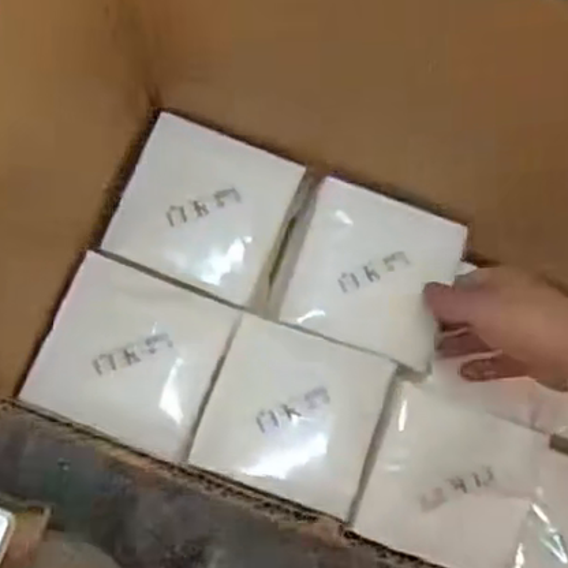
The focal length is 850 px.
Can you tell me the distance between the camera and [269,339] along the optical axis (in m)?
0.616

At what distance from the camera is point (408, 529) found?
574mm

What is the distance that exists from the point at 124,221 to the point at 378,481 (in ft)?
0.849

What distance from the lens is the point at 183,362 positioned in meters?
0.603

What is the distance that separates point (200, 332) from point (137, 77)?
0.640 feet

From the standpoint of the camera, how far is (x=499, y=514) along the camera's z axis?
0.588m

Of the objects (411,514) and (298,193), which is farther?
(298,193)

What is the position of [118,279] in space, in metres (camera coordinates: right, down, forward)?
(-0.117, -0.003, 0.607)

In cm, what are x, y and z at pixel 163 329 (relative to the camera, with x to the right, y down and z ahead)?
(-8.5, 3.3, 60.5)

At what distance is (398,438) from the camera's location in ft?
1.965

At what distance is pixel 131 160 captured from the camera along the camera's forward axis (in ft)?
2.090

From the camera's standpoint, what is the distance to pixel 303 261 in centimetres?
62.8

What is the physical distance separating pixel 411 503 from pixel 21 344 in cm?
28.9

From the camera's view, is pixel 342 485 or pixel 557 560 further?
pixel 557 560

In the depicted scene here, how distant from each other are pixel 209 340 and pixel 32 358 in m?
0.122

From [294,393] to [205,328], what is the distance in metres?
0.079

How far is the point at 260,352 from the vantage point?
61.3 cm

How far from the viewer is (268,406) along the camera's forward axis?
0.606m

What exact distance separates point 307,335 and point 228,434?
0.091 meters

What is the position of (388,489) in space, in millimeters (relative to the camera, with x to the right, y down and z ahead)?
(72, 142, 586)
